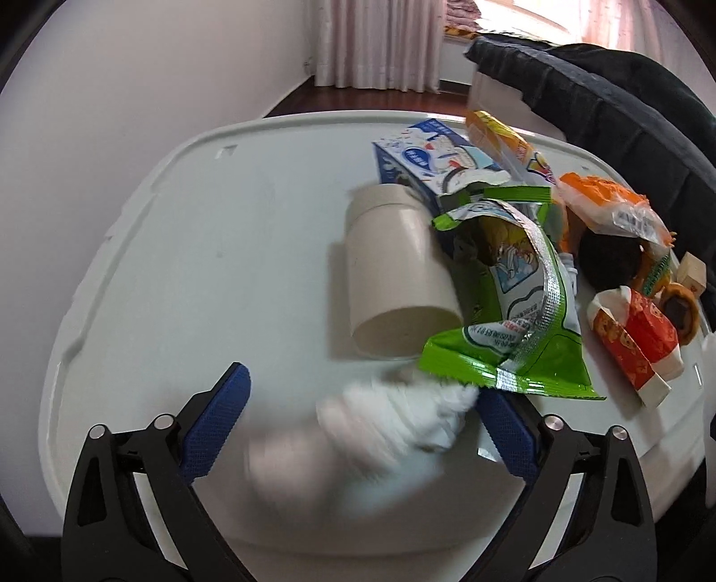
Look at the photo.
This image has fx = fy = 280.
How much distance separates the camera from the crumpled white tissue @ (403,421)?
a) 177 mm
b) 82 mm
b) 82 mm

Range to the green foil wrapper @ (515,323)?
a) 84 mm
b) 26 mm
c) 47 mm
a) 84 mm

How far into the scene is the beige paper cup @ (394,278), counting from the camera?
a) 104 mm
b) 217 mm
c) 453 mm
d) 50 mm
a) 104 mm

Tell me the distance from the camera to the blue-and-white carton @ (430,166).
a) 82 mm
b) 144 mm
b) 144 mm

